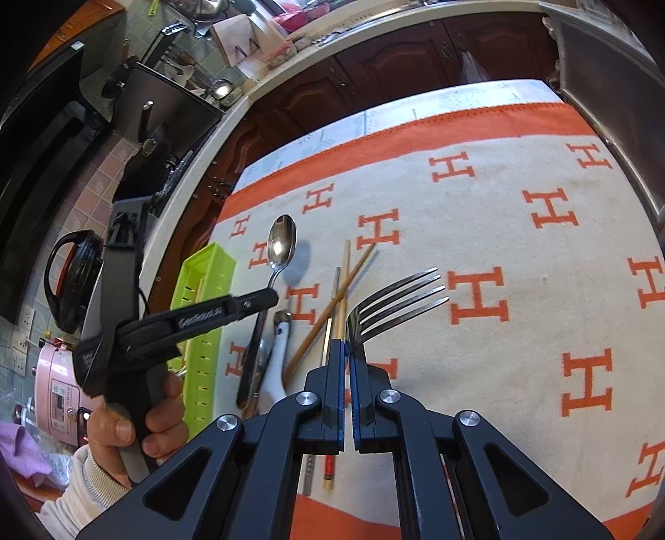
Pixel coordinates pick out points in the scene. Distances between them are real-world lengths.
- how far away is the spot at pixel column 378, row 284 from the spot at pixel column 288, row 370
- 118 millimetres
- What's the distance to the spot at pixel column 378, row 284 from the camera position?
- I'd say 228 millimetres.
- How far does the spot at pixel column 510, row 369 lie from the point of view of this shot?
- I'd estimate 143 millimetres.
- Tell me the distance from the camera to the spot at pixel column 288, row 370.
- About 232 millimetres.
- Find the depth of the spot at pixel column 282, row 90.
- Looks like 690 millimetres.
